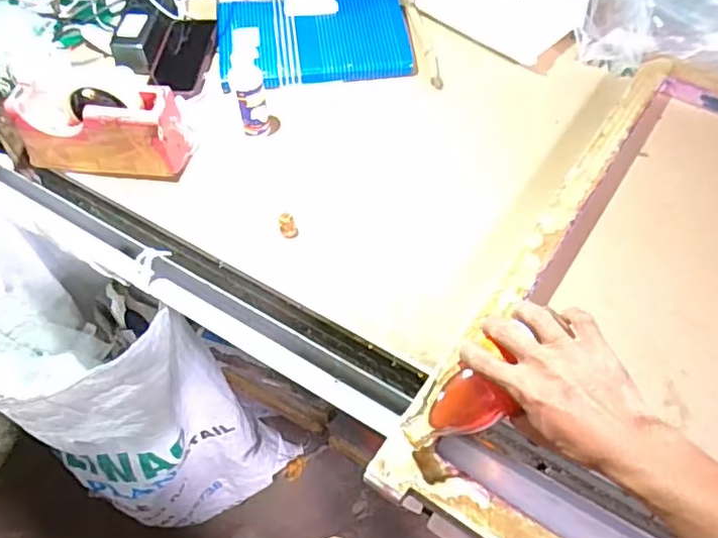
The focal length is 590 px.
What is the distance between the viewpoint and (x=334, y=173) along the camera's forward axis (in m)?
0.830

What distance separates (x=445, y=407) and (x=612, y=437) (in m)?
0.141

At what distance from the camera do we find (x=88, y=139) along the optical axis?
0.720m

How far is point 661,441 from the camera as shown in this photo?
410mm

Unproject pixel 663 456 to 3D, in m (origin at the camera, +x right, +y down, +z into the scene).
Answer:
(0.207, 0.128, 0.400)

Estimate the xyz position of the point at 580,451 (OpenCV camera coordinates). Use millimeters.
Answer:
(163, 135, 434)

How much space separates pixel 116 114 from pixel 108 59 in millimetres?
255

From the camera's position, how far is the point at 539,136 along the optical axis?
2.685 feet

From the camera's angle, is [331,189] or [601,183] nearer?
[601,183]

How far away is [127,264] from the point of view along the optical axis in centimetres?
72.0

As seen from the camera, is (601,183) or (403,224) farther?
(403,224)

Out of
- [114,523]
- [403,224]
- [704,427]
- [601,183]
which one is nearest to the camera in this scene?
[704,427]

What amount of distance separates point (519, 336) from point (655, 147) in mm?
466

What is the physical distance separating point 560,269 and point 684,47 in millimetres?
442

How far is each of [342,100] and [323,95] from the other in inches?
1.12

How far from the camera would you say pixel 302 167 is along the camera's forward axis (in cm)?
82.3

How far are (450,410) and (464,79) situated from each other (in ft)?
1.759

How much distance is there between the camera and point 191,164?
0.792 meters

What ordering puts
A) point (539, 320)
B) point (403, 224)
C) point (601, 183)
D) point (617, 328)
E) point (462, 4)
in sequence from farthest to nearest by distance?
point (462, 4) > point (403, 224) > point (601, 183) > point (617, 328) > point (539, 320)

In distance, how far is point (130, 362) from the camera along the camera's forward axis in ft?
2.303

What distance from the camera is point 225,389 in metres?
1.003

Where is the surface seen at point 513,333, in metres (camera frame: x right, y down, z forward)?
(0.124, 0.052, 0.475)

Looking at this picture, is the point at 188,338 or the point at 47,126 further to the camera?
the point at 188,338
